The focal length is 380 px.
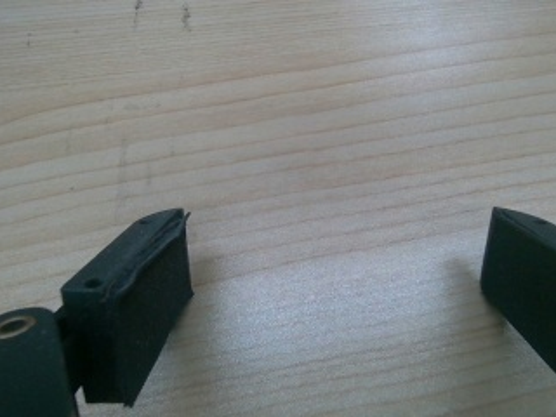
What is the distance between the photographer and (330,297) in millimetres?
102

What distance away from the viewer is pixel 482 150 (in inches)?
4.77

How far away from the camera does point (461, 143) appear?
12.3 cm

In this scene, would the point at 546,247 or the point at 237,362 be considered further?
the point at 237,362

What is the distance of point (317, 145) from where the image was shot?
12.5cm

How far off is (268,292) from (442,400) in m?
0.050

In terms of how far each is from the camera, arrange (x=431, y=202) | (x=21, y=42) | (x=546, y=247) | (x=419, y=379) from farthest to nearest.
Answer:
1. (x=21, y=42)
2. (x=431, y=202)
3. (x=419, y=379)
4. (x=546, y=247)

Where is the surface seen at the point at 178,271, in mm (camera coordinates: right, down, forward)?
(-22, 14, 83)

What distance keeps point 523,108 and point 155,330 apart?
13.7cm

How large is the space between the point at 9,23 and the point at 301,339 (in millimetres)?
174

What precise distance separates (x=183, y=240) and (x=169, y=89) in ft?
0.253

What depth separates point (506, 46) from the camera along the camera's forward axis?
5.65 inches

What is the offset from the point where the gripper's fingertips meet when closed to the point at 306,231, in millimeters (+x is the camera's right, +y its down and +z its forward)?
(-6, -1, -2)

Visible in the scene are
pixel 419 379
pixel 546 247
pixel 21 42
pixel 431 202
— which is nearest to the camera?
pixel 546 247

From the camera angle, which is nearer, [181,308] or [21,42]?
[181,308]

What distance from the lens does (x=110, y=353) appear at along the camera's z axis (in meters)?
0.061

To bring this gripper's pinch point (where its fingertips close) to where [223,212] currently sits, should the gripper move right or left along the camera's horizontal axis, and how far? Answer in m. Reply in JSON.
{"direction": "left", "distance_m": 0.031}

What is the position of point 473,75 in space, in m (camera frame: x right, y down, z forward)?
(0.073, -0.050, 0.137)

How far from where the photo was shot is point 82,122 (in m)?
0.134

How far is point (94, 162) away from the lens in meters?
0.126

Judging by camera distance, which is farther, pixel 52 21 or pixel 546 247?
pixel 52 21

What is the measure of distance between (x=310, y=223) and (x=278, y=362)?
4.0 cm

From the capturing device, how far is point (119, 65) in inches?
5.79

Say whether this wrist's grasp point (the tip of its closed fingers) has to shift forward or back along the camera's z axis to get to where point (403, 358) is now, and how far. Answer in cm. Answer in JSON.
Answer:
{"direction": "back", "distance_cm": 1.9}

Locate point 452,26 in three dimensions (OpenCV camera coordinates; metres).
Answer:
(0.071, -0.074, 0.150)

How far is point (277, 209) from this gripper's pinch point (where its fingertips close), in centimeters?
1.7
